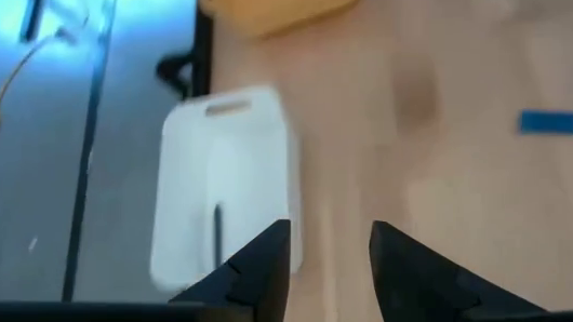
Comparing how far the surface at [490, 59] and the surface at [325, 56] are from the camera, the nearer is the surface at [490, 59].
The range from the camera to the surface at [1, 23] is 2485 millimeters.
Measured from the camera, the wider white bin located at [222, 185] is 437 millimeters away.
